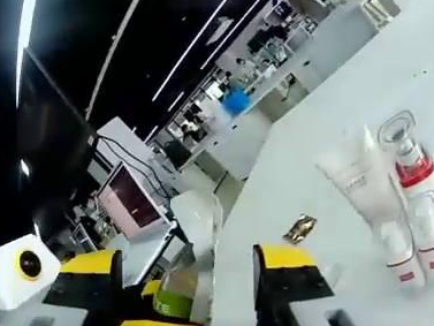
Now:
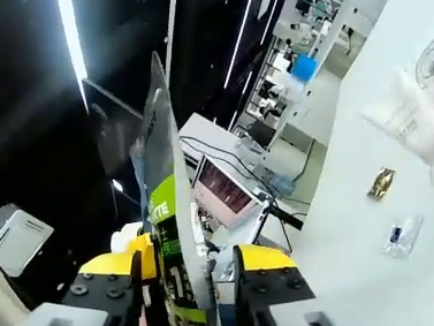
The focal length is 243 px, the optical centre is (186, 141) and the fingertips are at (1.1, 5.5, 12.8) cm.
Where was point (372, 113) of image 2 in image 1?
[326, 163]
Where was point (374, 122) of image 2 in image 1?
[325, 172]
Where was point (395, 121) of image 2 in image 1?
[345, 174]
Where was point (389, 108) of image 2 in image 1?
[343, 162]
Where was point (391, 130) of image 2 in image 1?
[339, 182]
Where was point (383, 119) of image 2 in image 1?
[335, 170]
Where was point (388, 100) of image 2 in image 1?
[344, 154]
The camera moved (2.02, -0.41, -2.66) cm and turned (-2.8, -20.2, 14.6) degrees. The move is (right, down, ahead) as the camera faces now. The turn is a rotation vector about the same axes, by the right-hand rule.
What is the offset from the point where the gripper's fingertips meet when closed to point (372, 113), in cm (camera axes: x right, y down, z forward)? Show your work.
Same point in image 1: (326, 163)
Lens distortion: too large to triangulate
Depth ≈ 15.9 cm
Right of the camera ≈ 15.6 cm
Down from the camera ≈ -2.3 cm
From the fingertips = (right, down, depth) − fingertips = (15.6, -2.3, 15.9) − (1.1, 5.5, 12.8) = (14.5, -7.8, 3.1) cm
Between the fingers? no
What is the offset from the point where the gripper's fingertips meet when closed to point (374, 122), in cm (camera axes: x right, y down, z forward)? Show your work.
Same point in image 1: (325, 172)
Lens distortion: too large to triangulate
Depth ≈ 16.2 cm
Right of the camera ≈ 16.1 cm
Down from the camera ≈ -1.6 cm
From the fingertips = (right, down, depth) − fingertips = (16.1, -1.6, 16.2) − (1.1, 5.5, 12.8) = (15.0, -7.1, 3.4) cm
Between the fingers? no
